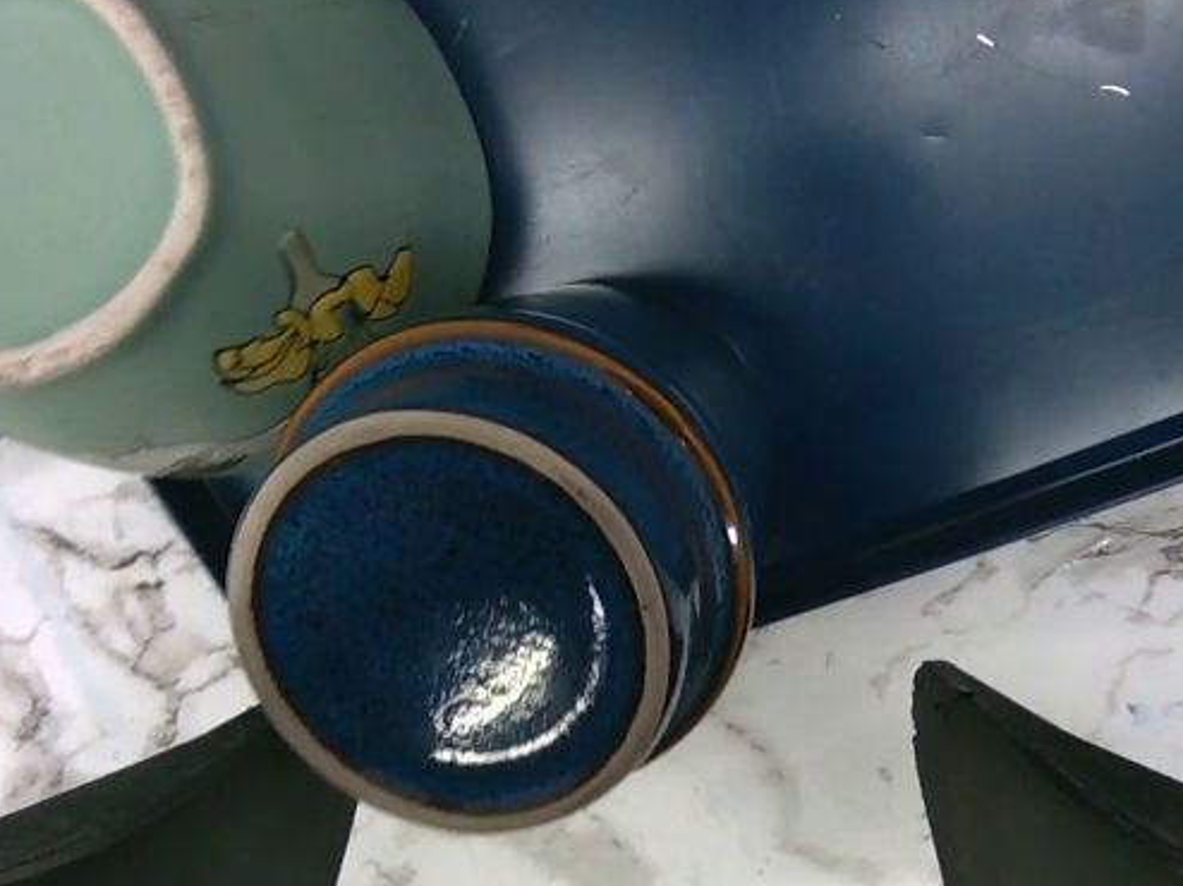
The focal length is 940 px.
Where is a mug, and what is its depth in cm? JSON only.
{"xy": [492, 561], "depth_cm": 9.9}
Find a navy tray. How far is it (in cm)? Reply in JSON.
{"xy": [1057, 250], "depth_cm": 15.1}
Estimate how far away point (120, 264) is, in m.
0.11
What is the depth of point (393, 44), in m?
0.13
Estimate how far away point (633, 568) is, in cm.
9.7
